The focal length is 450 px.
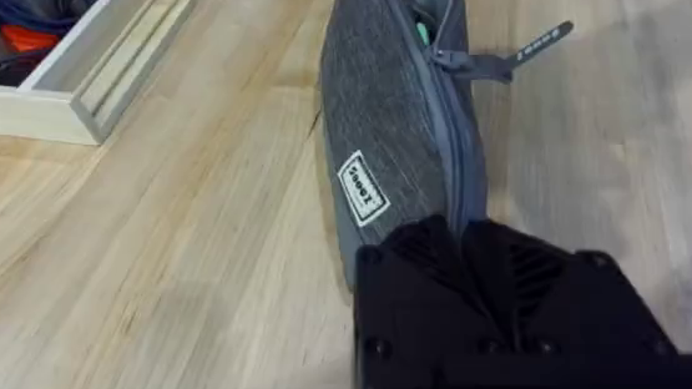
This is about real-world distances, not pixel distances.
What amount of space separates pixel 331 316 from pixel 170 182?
143 millimetres

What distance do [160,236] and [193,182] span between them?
43 mm

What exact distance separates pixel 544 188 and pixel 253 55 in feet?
0.814

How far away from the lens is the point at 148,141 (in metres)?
0.325

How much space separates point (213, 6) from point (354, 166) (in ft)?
0.906

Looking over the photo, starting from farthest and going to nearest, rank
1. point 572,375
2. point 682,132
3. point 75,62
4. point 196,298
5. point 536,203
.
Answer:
point 75,62 > point 682,132 > point 536,203 > point 196,298 > point 572,375

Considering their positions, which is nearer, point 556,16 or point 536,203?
point 536,203

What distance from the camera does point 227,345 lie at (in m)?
0.236

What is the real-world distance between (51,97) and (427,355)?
0.991 feet

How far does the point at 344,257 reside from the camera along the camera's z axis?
24.8cm

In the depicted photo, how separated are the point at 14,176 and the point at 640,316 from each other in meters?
0.363

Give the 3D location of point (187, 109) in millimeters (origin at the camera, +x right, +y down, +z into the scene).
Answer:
(-120, -64, 343)

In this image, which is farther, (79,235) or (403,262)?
(79,235)

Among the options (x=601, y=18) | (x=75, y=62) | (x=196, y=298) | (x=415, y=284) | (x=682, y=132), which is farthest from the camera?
(x=601, y=18)

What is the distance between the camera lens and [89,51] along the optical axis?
34.4 cm

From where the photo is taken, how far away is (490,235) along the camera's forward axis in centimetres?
14.8

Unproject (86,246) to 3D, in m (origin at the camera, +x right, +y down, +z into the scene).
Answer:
(-0.157, 0.031, 0.276)

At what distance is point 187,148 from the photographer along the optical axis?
31.9 cm

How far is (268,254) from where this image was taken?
10.50 inches

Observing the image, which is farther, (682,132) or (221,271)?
(682,132)

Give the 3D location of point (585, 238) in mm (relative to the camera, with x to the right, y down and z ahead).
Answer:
(139, 26, 263)

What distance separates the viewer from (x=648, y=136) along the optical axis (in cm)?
30.6

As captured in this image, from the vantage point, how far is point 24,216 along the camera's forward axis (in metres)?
0.291
